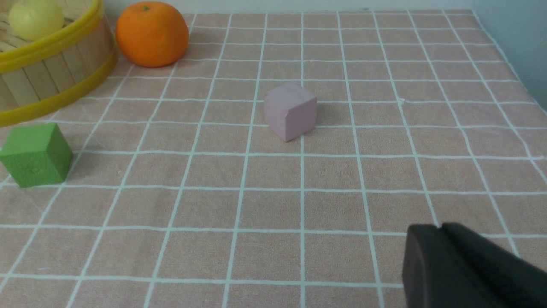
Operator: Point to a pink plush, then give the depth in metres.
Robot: This image doesn't seem to have a pink plush in it.
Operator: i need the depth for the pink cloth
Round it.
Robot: I can't see the pink cloth here.
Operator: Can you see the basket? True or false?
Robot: true
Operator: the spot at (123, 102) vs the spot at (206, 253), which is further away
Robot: the spot at (123, 102)
